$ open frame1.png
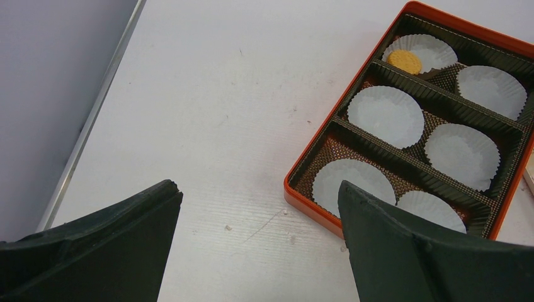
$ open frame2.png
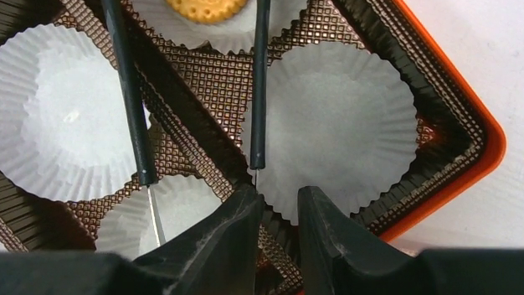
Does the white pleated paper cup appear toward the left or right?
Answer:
right
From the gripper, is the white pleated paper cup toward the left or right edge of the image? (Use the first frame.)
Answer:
right
